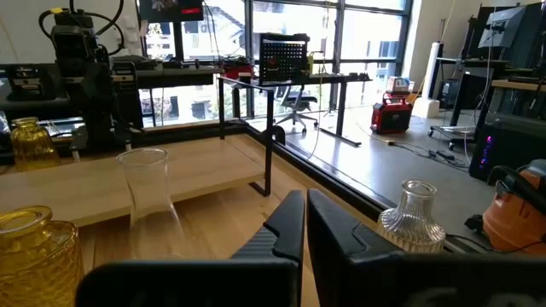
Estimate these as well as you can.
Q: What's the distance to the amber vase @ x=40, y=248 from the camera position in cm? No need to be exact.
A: The depth at the amber vase @ x=40, y=248 is 23 cm.
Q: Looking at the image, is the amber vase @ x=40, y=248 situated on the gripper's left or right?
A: To center on the amber vase @ x=40, y=248, the arm must translate left.
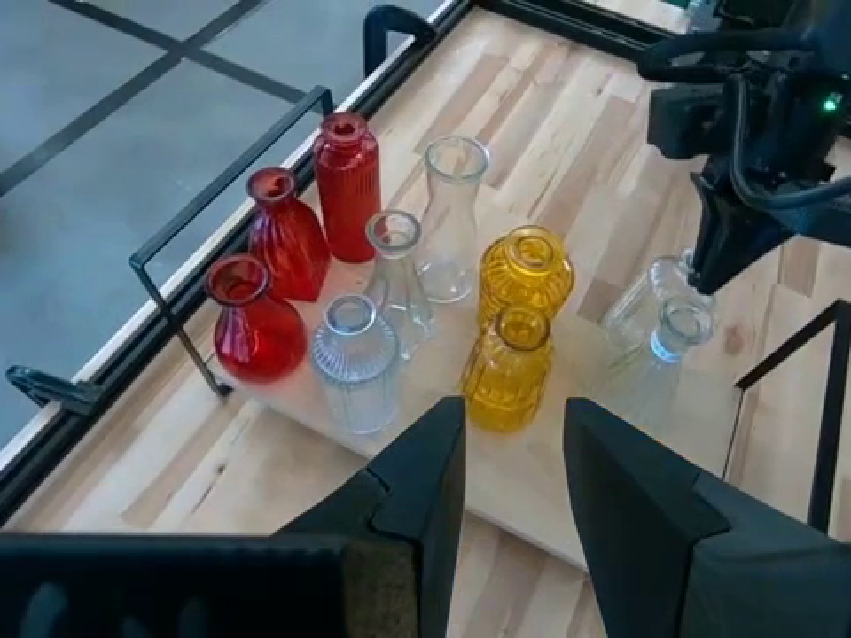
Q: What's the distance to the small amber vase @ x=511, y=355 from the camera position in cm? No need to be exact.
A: The depth at the small amber vase @ x=511, y=355 is 37 cm.
